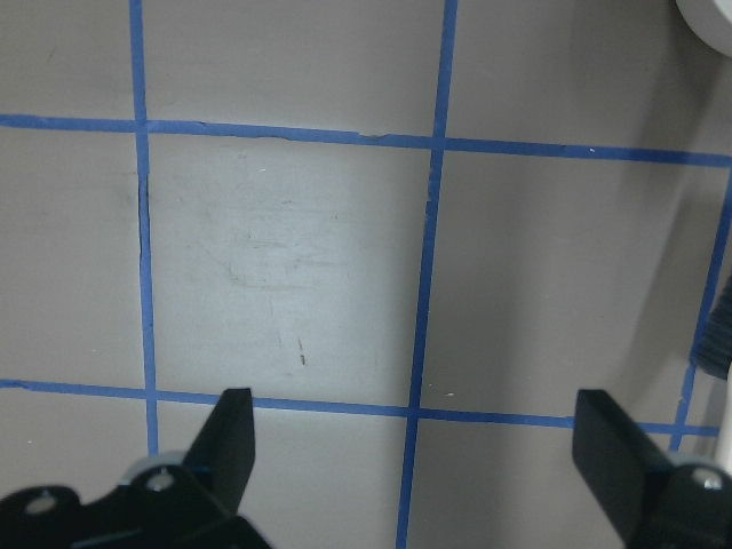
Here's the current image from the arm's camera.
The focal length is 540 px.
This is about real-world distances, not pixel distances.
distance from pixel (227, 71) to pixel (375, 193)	15 cm
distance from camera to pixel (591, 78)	41 cm
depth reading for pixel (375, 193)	44 cm
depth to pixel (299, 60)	42 cm
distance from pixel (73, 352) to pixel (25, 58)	25 cm
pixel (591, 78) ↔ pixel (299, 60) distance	23 cm
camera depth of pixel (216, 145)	43 cm
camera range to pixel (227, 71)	42 cm
